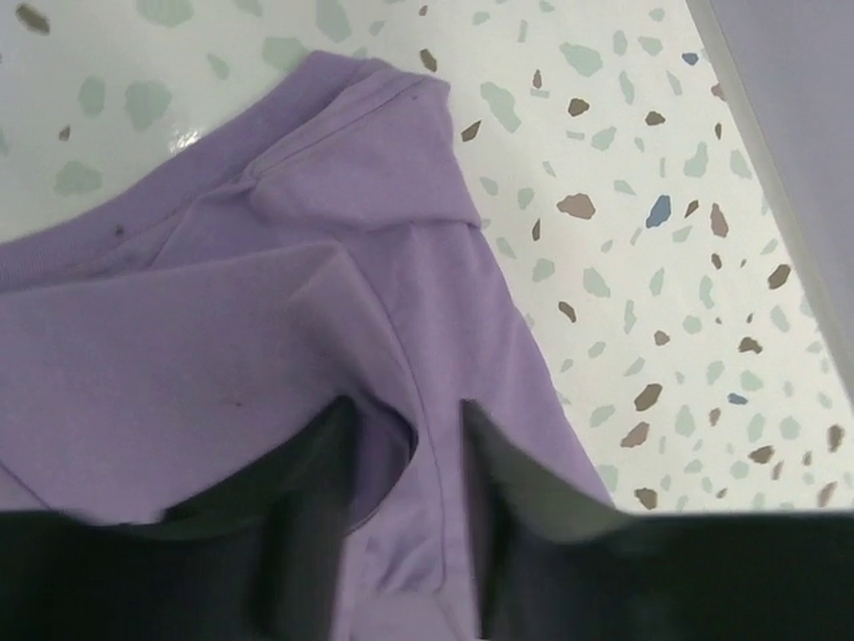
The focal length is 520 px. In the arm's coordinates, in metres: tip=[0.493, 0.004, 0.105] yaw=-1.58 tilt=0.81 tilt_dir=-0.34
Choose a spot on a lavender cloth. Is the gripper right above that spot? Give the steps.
Lavender cloth: pixel (303, 261)
Spot straight below the gripper: (358, 371)
Error right in the picture ≈ -0.021 m
Error up in the picture ≈ 0.045 m
Picture right, in the arm's axes = (cos(yaw), sin(yaw)) = (cos(-1.58), sin(-1.58)) = (-0.009, -1.000)
Picture up, in the arm's axes = (-sin(yaw), cos(yaw)) = (1.000, -0.009)
Move = error right · picture right + error up · picture up = -0.021 · (-0.009, -1.000) + 0.045 · (1.000, -0.009) = (0.045, 0.021) m
New position = tip + move = (0.493, 0.004) + (0.045, 0.021) = (0.538, 0.025) m
Distance to move = √(0.045² + 0.021²) = 0.050 m
Lined up (within 0.02 m)? 0.050 ≥ 0.02, so no
